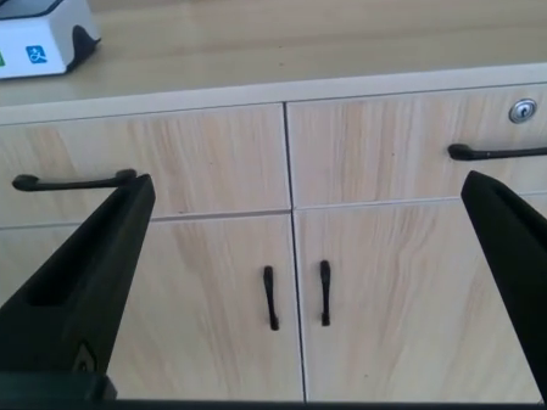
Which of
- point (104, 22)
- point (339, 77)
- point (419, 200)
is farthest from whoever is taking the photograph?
point (104, 22)

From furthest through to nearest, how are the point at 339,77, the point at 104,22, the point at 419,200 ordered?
the point at 104,22
the point at 419,200
the point at 339,77

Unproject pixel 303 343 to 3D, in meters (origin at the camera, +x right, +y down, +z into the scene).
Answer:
(0.048, 0.222, 0.639)

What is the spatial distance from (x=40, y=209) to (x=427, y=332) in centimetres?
56.3

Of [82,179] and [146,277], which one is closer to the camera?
[82,179]

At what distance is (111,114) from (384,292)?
1.361ft

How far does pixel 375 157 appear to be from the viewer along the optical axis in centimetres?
41.8

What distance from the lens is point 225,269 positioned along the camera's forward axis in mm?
533

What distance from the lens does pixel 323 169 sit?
428 millimetres

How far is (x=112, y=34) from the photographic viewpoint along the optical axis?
0.525 meters

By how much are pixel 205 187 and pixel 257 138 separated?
0.285 ft

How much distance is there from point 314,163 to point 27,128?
0.287m

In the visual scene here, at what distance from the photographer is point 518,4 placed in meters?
0.491

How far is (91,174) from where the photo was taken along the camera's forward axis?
42.9cm

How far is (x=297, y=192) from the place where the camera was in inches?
17.64

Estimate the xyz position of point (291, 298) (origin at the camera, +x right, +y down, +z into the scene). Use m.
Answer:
(0.025, 0.133, 0.569)

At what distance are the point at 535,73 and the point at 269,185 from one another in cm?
27.6

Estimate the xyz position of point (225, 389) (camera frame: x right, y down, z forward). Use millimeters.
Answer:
(-87, 339, 736)

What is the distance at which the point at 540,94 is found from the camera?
37.5 cm

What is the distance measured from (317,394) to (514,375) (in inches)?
13.93

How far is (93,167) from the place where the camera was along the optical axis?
1.388 ft

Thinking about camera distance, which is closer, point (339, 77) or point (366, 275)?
point (339, 77)

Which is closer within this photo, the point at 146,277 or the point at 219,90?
the point at 219,90
